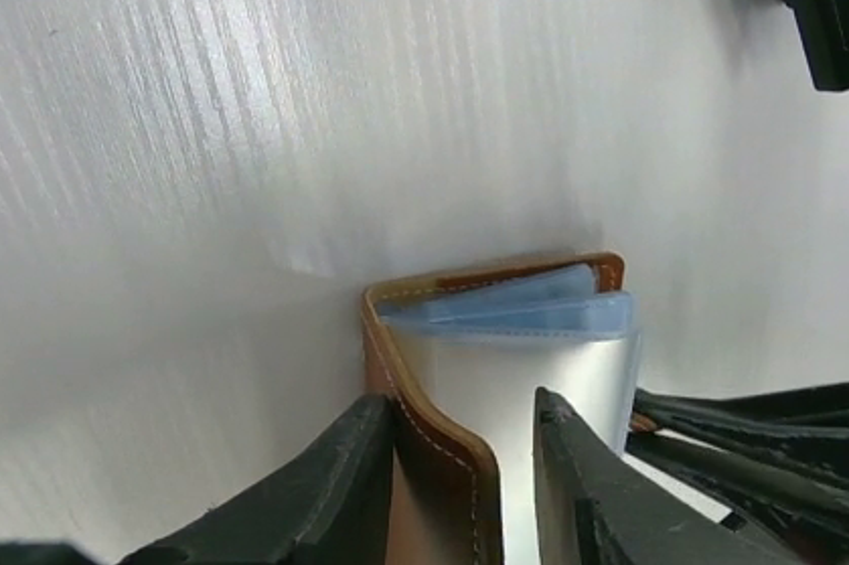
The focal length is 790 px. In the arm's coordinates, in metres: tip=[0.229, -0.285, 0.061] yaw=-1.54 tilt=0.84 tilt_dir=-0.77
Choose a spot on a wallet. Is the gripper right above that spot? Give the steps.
Wallet: pixel (452, 339)
Spot straight below the gripper: (334, 343)
Offset right in the picture ≈ 0.019 m
Offset up in the picture ≈ 0.002 m
Picture right, in the arm's axes = (cos(yaw), sin(yaw)) = (cos(-1.54), sin(-1.54)) = (0.031, -1.000)
Picture up, in the arm's axes = (-sin(yaw), cos(yaw)) = (1.000, 0.031)
Move = offset right * picture right + offset up * picture up = 0.019 * (0.031, -1.000) + 0.002 * (1.000, 0.031) = (0.003, -0.019) m
Goal = tip + move = (0.229, -0.285) + (0.003, -0.019) = (0.232, -0.304) m
Length of the move = sqrt(0.003^2 + (-0.019)^2) = 0.019 m
Lined up (within 0.02 m)? 0.019 < 0.02, so yes
